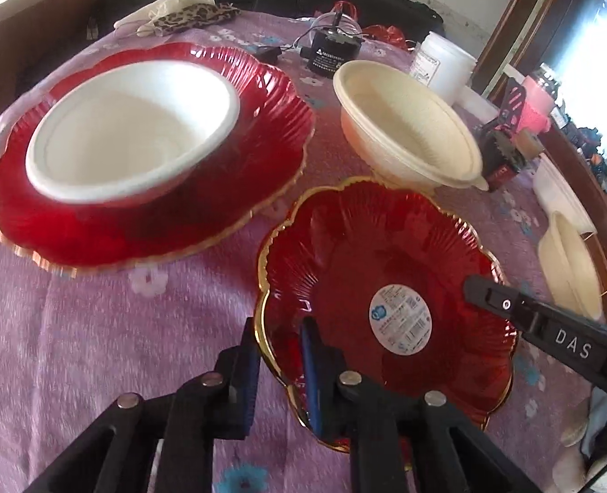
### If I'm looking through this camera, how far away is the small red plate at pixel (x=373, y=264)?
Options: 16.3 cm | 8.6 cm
16.3 cm

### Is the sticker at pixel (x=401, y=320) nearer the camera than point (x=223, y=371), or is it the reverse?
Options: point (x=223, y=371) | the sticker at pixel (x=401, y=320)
point (x=223, y=371)

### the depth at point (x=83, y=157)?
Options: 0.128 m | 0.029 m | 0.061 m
0.128 m

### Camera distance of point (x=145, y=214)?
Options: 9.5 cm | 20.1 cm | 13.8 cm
13.8 cm

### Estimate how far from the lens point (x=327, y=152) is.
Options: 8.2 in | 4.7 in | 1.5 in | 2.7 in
8.2 in

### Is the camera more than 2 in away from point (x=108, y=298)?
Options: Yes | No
Yes

